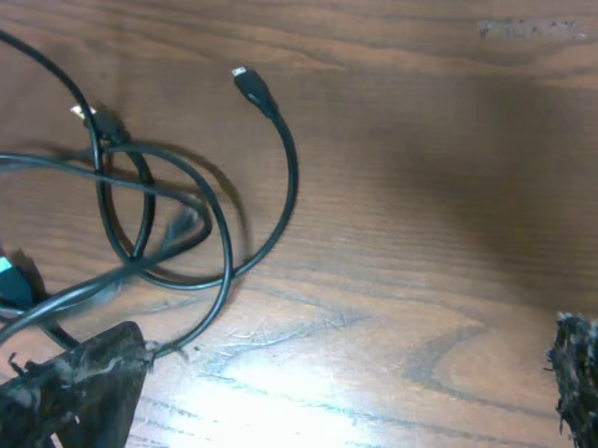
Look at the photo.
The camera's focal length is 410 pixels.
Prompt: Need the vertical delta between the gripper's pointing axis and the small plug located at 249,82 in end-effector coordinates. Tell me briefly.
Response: About 1.6 inches up.

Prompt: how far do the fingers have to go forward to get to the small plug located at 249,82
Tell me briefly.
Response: Something like 9.8 inches.

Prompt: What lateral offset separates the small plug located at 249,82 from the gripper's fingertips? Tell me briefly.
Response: Probably 2.8 inches left.

